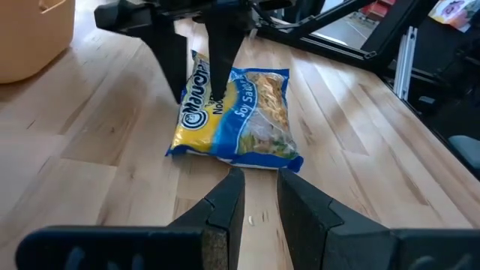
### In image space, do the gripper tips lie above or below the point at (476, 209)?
Above

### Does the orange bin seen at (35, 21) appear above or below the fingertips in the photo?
Above

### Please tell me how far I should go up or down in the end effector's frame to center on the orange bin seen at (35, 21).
Up by 76 millimeters

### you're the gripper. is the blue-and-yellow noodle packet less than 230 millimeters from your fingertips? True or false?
True

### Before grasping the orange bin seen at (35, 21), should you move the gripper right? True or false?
False

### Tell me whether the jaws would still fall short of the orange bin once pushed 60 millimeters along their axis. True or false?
True

